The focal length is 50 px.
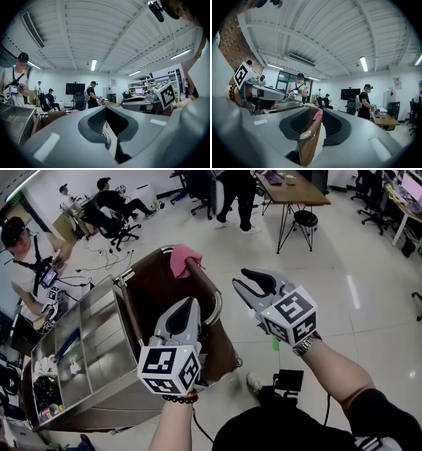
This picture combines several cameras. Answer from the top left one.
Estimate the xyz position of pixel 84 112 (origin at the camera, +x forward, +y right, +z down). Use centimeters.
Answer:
(7.7, -3.9, 5.6)

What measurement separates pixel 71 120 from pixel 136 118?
0.304ft

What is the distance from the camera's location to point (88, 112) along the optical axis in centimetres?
7.9

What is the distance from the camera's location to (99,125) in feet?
0.257

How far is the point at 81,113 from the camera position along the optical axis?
0.243 ft

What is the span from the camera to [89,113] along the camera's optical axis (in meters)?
0.074

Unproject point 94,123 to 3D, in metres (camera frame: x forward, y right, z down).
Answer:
(0.071, -0.020, 0.073)

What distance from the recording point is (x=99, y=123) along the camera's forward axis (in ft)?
0.260

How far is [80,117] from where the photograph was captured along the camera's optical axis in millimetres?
63

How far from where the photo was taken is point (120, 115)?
0.070 meters

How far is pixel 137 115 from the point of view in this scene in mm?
61

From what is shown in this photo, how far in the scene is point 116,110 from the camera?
8.5 cm

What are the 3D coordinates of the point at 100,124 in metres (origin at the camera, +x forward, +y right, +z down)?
(0.083, -0.011, 0.087)

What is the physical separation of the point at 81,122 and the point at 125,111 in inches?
2.90

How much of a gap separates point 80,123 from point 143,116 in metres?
0.090
